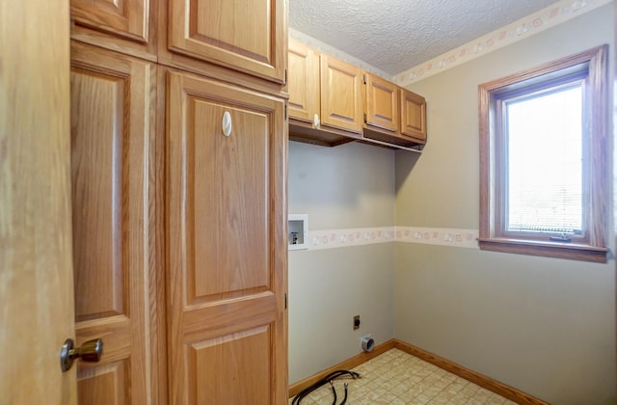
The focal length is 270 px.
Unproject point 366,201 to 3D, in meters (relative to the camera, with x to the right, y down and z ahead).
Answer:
(0.51, -0.01, 2.36)

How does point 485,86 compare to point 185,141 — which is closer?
point 185,141

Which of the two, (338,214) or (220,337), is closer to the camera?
(220,337)

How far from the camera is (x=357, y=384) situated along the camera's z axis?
79.0 inches

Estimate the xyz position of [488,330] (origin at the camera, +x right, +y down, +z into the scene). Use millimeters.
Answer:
(1322, 940, 1967)

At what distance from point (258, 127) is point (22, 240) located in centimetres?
71

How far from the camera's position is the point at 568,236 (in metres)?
1.69

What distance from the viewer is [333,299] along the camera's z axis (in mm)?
2125

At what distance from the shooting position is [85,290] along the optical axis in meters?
0.72

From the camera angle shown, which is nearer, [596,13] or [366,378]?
[596,13]

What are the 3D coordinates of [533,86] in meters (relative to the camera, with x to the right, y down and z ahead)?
(1.56, -0.81, 1.85)

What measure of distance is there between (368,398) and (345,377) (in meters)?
0.26

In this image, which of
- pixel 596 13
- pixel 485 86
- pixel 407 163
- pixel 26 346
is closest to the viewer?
pixel 26 346

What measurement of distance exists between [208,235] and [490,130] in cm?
210

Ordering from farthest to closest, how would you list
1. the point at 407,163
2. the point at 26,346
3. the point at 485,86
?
the point at 407,163, the point at 485,86, the point at 26,346

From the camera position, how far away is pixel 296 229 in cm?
195

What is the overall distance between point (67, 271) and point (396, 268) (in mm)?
2425

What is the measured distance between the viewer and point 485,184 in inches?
77.6

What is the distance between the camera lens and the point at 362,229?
232cm

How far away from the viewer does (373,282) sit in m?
2.40

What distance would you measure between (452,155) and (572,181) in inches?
28.9

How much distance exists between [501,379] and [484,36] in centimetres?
248

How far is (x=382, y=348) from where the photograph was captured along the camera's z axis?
2.42 meters
